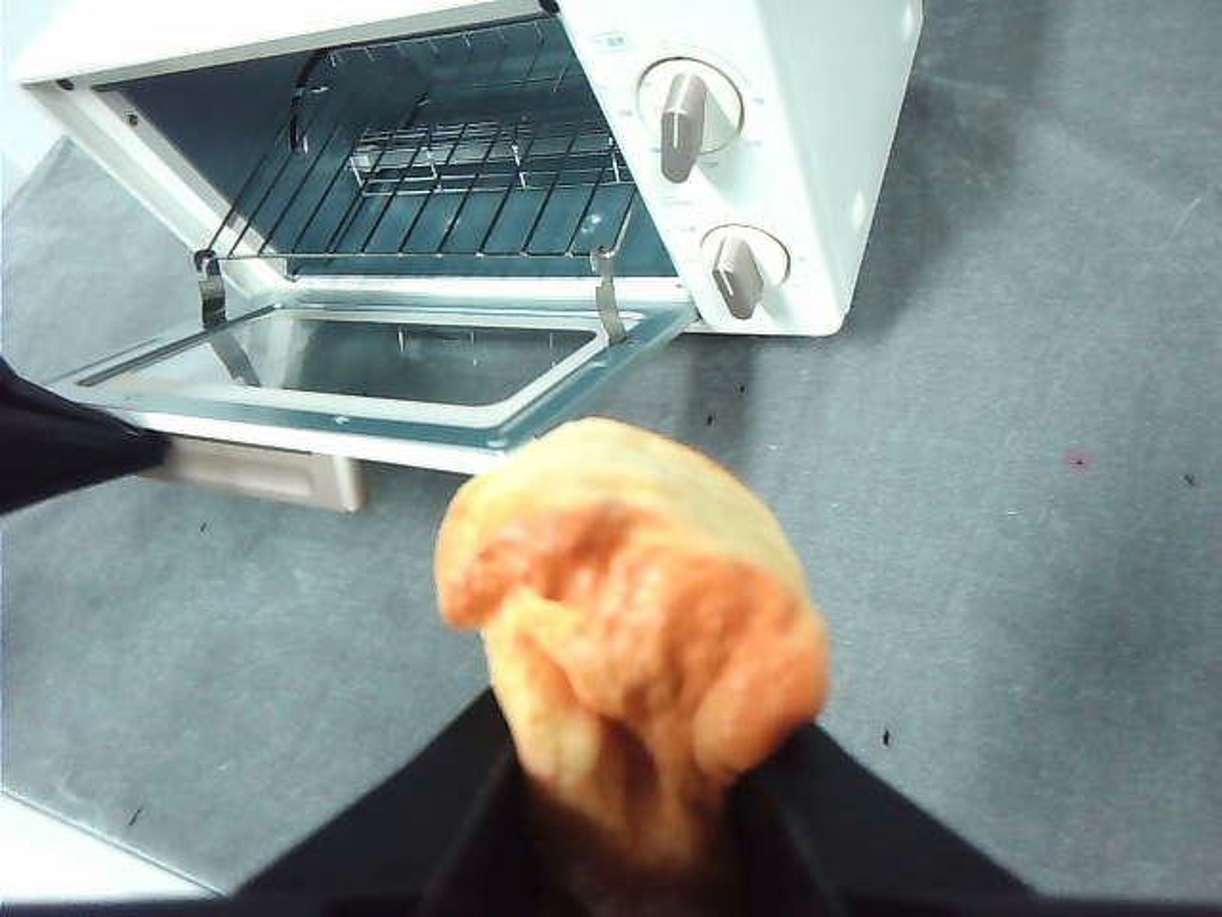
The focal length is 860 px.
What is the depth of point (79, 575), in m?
0.509
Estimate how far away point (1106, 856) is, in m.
0.271
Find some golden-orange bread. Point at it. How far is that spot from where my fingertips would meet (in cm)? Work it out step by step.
Where the fingertips would meet: pixel (633, 662), depth ≈ 12.3 cm
Golden-orange bread: pixel (631, 583), depth ≈ 8.2 cm
Ahead = object depth - fingertip depth = 8.2 - 12.3 = -4.1 cm
Right of the fingertips ≈ -0.1 cm
Down from the fingertips ≈ -1.7 cm
Distance = sqrt(ahead^2 + right^2 + down^2) = sqrt((-4.1)^2 + (-0.1)^2 + (-1.7)^2) = 4.4 cm
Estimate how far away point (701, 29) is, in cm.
26.2
